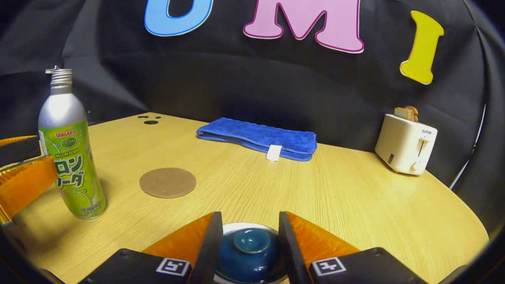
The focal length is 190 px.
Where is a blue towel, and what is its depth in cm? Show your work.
Location: (253, 136)
Opposite edges: (198, 128), (316, 148)
Size in the image = sqrt((316 - 198)^2 + (148 - 128)^2) = 120 px
Real size ≈ 38.1 cm
Distance from the camera = focal length * real size / size in the image = 190 * 38.1 / 120 = 60.3 cm
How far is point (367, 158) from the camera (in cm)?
56.1
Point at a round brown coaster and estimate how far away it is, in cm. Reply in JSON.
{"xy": [168, 183], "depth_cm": 29.3}
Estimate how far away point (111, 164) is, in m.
0.308
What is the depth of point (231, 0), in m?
0.467
